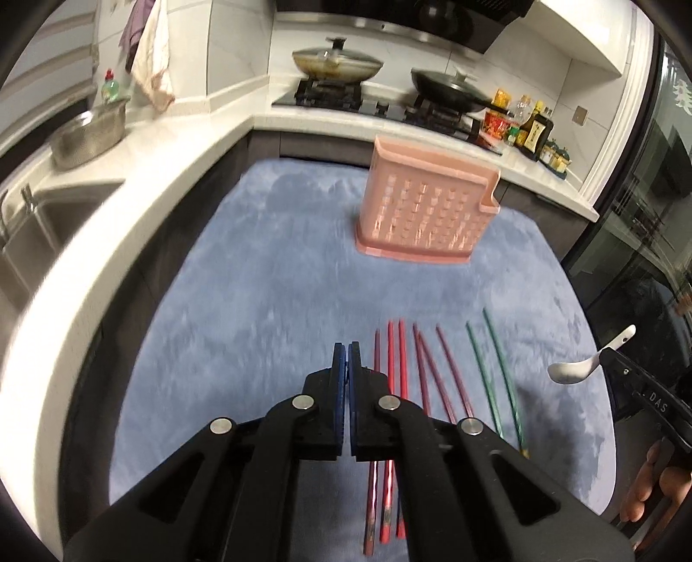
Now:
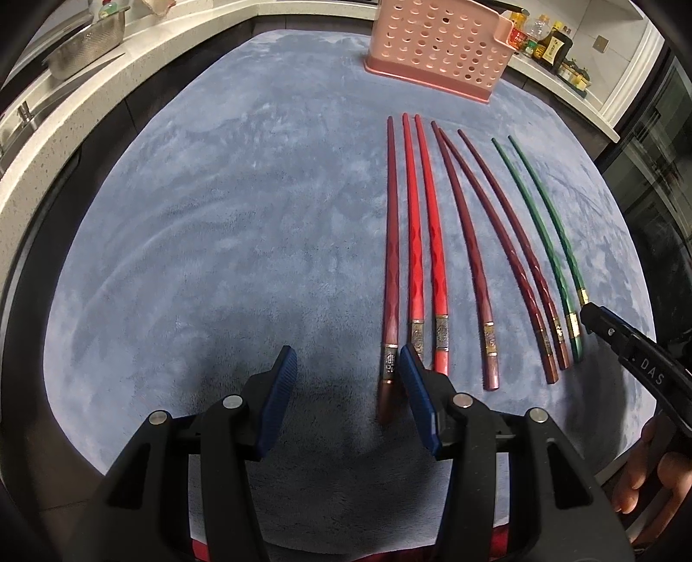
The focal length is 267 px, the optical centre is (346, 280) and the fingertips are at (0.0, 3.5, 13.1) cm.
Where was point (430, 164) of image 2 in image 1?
[407, 384]
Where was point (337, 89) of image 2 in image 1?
[332, 287]
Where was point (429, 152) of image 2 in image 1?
[407, 368]
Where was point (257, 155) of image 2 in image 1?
[272, 387]
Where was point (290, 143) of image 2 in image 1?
[297, 375]
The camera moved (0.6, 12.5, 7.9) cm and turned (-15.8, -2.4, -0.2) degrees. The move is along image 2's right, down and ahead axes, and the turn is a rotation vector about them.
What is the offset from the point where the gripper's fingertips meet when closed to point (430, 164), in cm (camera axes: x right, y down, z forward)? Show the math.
In image 1: (407, 384)
Lens distortion: too large to triangulate
Estimated depth ~ 19.3 cm
Right of the camera ~ 6.8 cm
Down from the camera ~ -9.3 cm
Offset = (right, down, depth) - fingertips = (6.8, -9.3, 19.3) - (0.0, 3.5, 13.1) = (6.8, -12.8, 6.2) cm
If I closed now, would that point be between the fingertips? no
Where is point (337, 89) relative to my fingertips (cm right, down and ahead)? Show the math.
In image 1: (332, 287)
Lens distortion: too large to triangulate
Estimated depth ~ 23.1 cm
Right of the camera ~ -0.9 cm
Down from the camera ~ -20.5 cm
Offset = (right, down, depth) - fingertips = (-0.9, -20.5, 23.1) - (0.0, 3.5, 13.1) = (-0.9, -24.0, 10.0) cm
If I closed now, would that point be between the fingertips? no
